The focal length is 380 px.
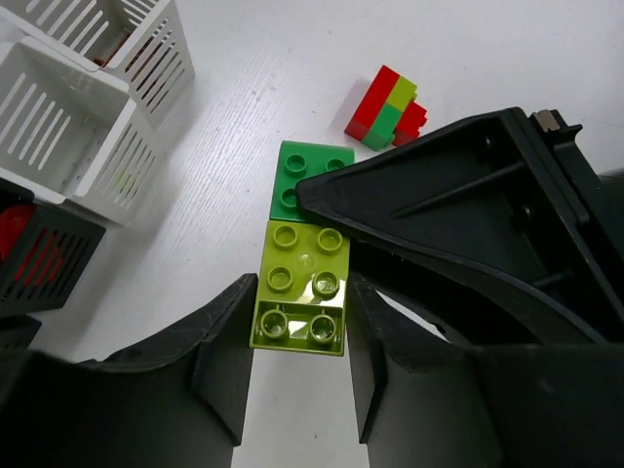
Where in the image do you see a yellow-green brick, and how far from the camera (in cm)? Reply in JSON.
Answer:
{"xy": [301, 278], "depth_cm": 13.5}

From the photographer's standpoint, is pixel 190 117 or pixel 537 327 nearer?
pixel 537 327

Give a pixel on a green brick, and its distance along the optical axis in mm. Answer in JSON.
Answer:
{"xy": [306, 156], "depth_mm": 154}

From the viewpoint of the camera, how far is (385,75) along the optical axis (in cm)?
35.1

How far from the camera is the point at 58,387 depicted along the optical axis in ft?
0.13

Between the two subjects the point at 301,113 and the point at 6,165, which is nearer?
the point at 6,165

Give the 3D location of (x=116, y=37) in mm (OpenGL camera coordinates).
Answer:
(-176, 179, -335)

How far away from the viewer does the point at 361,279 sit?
0.436 feet

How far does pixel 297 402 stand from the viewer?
334 millimetres

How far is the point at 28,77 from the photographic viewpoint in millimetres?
252

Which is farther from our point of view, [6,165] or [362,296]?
[6,165]

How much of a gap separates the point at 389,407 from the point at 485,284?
0.08 metres

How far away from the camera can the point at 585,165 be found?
135mm

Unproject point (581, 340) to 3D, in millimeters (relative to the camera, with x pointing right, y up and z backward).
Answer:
(80, -30, -113)

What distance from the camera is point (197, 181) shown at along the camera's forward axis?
0.34m

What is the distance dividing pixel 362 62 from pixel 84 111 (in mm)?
259

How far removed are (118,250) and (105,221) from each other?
0.03 meters

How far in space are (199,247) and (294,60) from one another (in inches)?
7.95

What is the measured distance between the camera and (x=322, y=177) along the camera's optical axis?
0.14m
